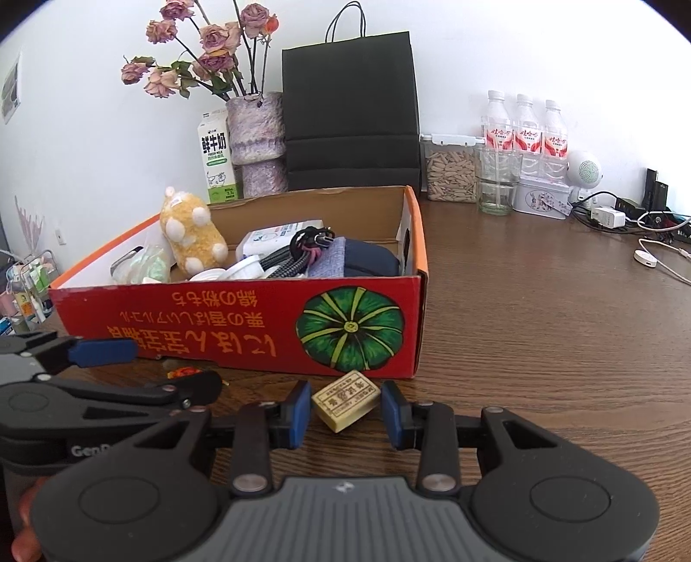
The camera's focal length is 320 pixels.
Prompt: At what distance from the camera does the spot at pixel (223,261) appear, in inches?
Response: 13 inches.

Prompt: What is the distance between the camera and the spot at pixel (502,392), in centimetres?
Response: Roughly 18 centimetres from the viewpoint.

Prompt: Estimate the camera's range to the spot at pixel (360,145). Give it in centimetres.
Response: Approximately 53 centimetres.

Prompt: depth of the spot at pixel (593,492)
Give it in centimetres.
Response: The spot at pixel (593,492) sits about 4 centimetres away.

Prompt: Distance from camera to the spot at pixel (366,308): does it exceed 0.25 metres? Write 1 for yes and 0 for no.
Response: 0

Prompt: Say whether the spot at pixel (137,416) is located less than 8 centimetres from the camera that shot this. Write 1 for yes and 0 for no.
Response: 0

